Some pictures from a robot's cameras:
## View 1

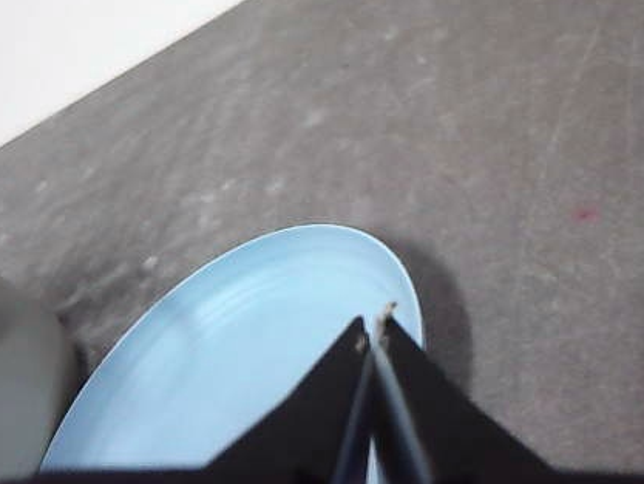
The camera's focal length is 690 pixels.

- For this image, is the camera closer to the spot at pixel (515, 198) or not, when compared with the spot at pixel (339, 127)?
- yes
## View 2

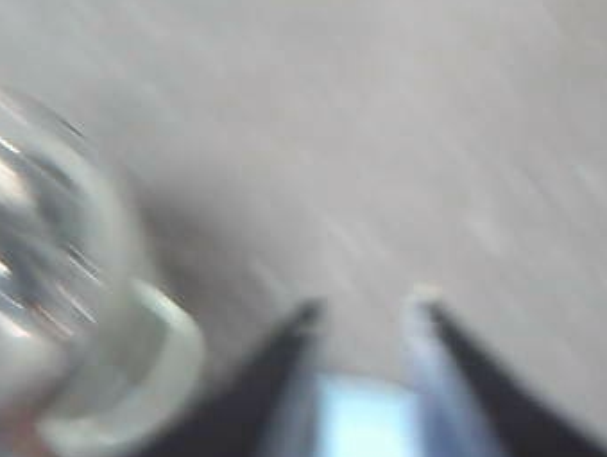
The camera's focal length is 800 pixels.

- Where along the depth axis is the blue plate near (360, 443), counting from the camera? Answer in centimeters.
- 43 centimetres, roughly.
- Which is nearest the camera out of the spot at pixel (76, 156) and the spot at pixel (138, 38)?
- It looks like the spot at pixel (76, 156) is nearer.
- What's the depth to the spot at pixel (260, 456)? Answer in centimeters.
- 8 centimetres.
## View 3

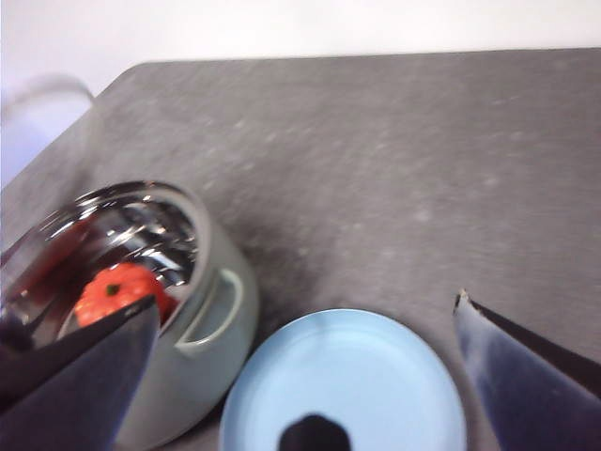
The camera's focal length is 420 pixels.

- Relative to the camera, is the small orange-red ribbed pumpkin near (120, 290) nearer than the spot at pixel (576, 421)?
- no
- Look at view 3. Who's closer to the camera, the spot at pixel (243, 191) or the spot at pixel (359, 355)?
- It's the spot at pixel (359, 355).
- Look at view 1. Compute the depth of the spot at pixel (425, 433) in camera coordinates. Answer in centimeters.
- Depth: 9 centimetres.
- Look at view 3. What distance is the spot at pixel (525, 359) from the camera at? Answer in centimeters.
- Roughly 10 centimetres.
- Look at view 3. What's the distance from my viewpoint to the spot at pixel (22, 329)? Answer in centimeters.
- Close to 40 centimetres.
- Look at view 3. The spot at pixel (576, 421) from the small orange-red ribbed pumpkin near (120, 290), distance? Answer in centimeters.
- Estimated: 38 centimetres.
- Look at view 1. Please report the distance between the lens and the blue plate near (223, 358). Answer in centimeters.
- I'd say 36 centimetres.
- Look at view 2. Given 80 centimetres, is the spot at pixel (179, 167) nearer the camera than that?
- yes
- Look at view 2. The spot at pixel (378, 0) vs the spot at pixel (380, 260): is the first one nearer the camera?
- no
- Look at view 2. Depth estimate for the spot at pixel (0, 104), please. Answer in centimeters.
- Close to 42 centimetres.
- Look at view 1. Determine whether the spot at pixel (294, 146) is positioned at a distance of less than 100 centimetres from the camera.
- yes
